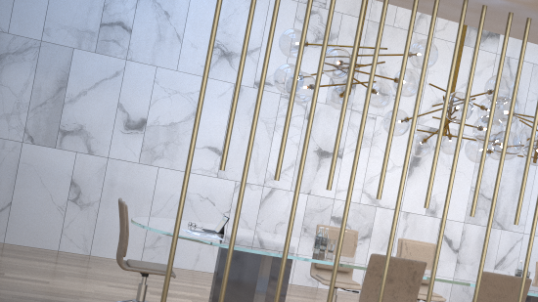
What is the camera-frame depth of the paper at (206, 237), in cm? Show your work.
Opposite edges: (186, 233), (222, 238)
Physical size across the line of sight ≈ 30.6 cm
Apparent size = √((222 - 186)² + (238 - 233)²) = 36 px
Focal length ≈ 870 px
Distance from the camera = focal length · physical size / apparent size = 870 · 30.6 / 36 = 739.5 cm
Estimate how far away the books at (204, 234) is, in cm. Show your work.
Opposite edges: (186, 233), (218, 234)
Physical size across the line of sight ≈ 27.2 cm
Apparent size = √((218 - 186)² + (234 - 233)²) = 32 px
Distance from the camera = focal length · physical size / apparent size = 870 · 27.2 / 32 = 739.5 cm
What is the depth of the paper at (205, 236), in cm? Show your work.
Opposite edges: (187, 233), (223, 237)
Physical size across the line of sight ≈ 30.7 cm
Apparent size = √((223 - 187)² + (237 - 233)²) = 36 px
Distance from the camera = focal length · physical size / apparent size = 870 · 30.7 / 36 = 741.9 cm
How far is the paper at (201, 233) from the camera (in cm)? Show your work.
Opposite edges: (186, 232), (219, 235)
Physical size across the line of sight ≈ 28.9 cm
Apparent size = √((219 - 186)² + (235 - 232)²) = 33 px
Distance from the camera = focal length · physical size / apparent size = 870 · 28.9 / 33 = 761.9 cm
